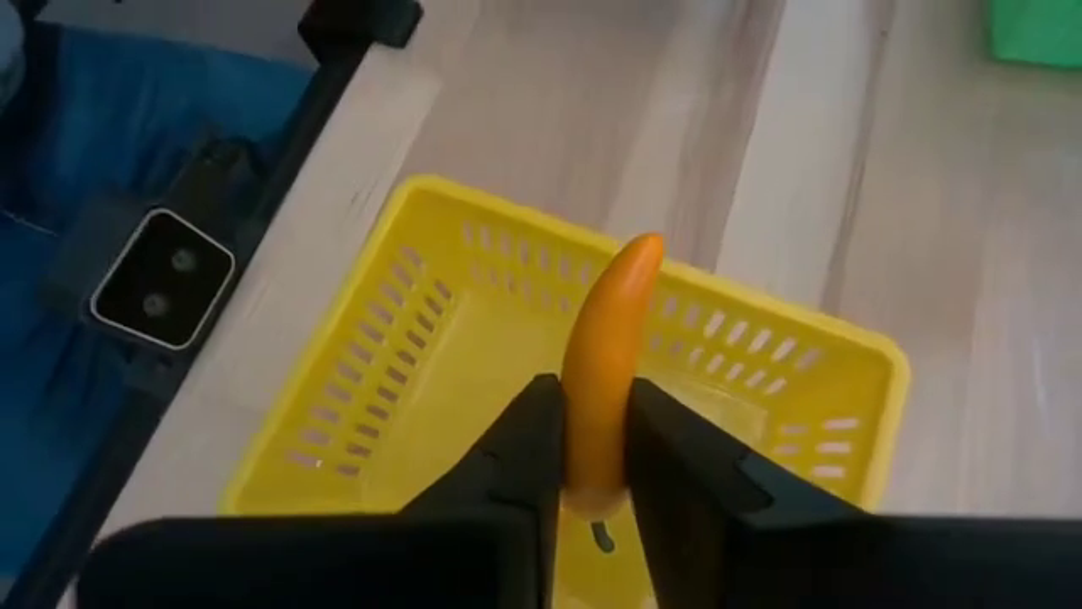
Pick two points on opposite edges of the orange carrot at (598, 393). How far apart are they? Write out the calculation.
True size ~ 4.9 cm
Edges: (580, 514), (622, 247)
Size in the image = sqrt((622 - 580)**2 + (514 - 247)**2) = 270 px
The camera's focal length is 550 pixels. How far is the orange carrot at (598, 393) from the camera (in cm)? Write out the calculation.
Depth = focal length * true size / size in the image = 550 * 4.9 / 270 = 10.0 cm
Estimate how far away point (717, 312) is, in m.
0.161
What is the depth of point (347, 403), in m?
0.171
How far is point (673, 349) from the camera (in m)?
0.187
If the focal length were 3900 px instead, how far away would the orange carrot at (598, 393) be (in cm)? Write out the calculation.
Depth = focal length * true size / size in the image = 3900 * 4.9 / 270 = 70.8 cm
